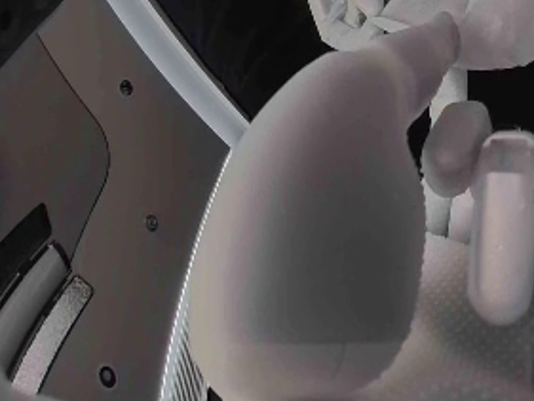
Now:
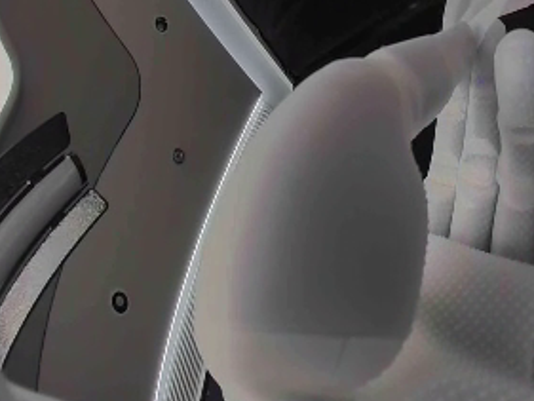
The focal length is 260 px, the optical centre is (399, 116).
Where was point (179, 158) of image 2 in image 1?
[152, 225]
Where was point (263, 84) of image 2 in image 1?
[231, 139]
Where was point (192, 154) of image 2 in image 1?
[165, 221]
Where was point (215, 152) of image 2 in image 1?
[188, 215]
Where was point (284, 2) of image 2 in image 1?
[246, 57]
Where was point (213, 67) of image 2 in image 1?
[180, 128]
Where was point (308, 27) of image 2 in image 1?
[272, 80]
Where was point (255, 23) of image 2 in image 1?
[219, 80]
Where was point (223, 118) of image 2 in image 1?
[193, 179]
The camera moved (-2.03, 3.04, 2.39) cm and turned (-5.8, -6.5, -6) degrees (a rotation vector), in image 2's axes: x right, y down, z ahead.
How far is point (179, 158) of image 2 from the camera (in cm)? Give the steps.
Same point in image 1: (152, 225)
Lens distortion: too large to triangulate
Estimated depth ≈ 91.3 cm
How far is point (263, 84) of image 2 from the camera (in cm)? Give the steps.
Same point in image 1: (231, 139)
Lens distortion: too large to triangulate
Estimated depth ≈ 134.7 cm
